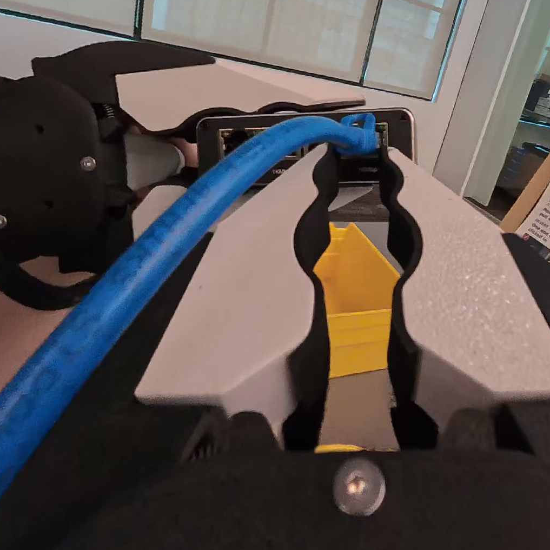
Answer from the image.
Taking depth into account, what's the distance between point x=26, y=540 and point x=525, y=43? Measure in millimetres.
Answer:
3932mm
Taking depth into account, what's the distance between point x=42, y=185 and point x=434, y=27? Measure in millimetres.
Answer:
3625mm
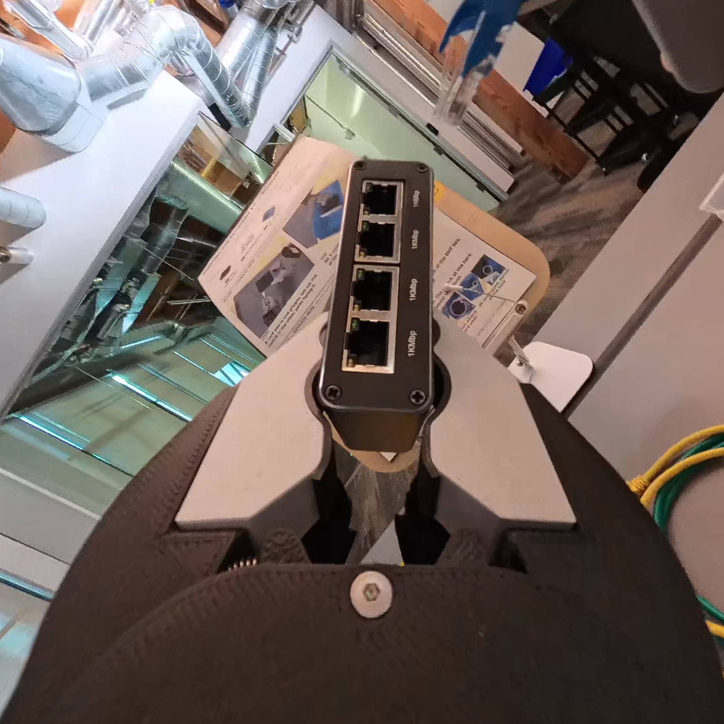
Taking depth into account, what's the distance between the switch near x=379, y=286 and point x=544, y=413? Measure in millimetres.
Answer:
56mm
Taking depth into account, what's the distance between point x=446, y=369 and point x=540, y=123? Measure in millimetres.
Answer:
3233mm
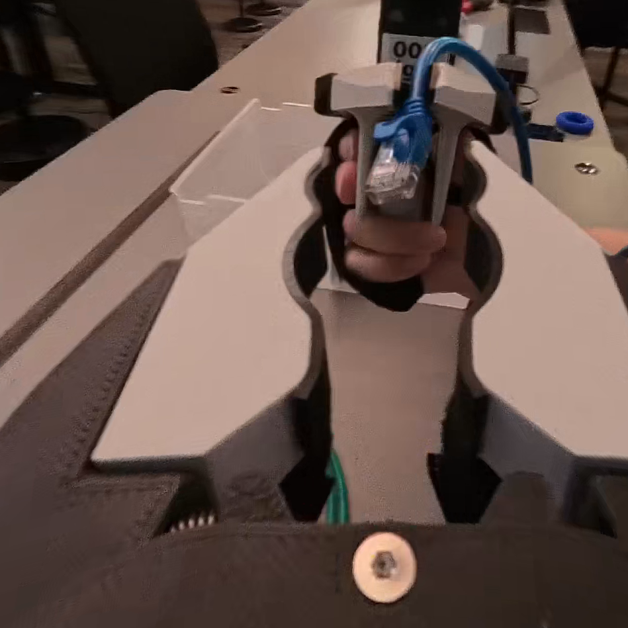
Taking depth into account, what's the distance between point x=247, y=379 and point x=0, y=232? Measure in millimetres.
Answer:
630mm
Taking depth into account, what's the distance between point x=437, y=462 and point x=30, y=470? Measure in millimetres.
Answer:
358mm
